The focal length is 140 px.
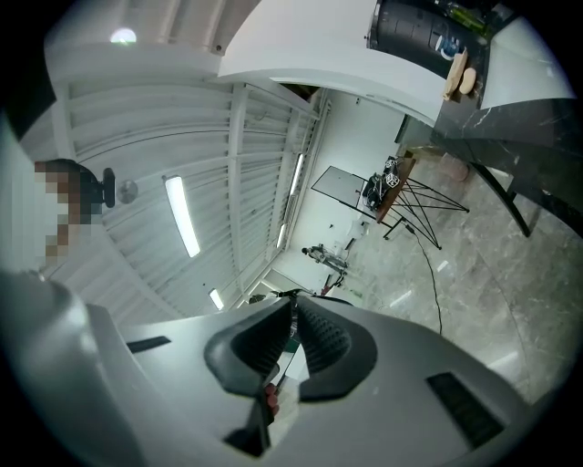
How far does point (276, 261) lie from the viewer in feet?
18.270

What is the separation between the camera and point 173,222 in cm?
166.6

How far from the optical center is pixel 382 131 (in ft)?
10.689

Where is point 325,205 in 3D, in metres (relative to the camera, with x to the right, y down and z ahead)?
(1.260, -0.967, 5.188)

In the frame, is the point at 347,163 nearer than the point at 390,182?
No

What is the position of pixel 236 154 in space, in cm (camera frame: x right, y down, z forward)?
(-91.2, -122.0, 194.6)

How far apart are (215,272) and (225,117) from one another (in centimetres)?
338.4

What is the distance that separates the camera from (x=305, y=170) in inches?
188.40

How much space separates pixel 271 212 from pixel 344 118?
13.345ft

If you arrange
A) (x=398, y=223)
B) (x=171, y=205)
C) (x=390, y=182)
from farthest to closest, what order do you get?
(x=398, y=223)
(x=171, y=205)
(x=390, y=182)

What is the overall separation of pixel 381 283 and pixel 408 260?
2.123 feet

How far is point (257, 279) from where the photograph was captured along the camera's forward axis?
5139 mm

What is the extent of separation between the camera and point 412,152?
93.43 inches

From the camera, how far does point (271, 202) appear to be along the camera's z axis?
4394 mm

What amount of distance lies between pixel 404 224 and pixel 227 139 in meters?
3.263

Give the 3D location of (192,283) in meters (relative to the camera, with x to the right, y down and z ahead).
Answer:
(-2.252, 1.180, 2.558)

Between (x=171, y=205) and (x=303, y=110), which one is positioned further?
(x=303, y=110)

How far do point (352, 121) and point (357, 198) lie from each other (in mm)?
3009

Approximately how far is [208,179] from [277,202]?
282.1 centimetres

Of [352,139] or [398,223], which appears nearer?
[398,223]

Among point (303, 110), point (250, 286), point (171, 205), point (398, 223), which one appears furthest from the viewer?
point (250, 286)

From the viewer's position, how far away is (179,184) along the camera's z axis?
120.0 centimetres

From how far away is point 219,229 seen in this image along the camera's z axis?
274.5cm
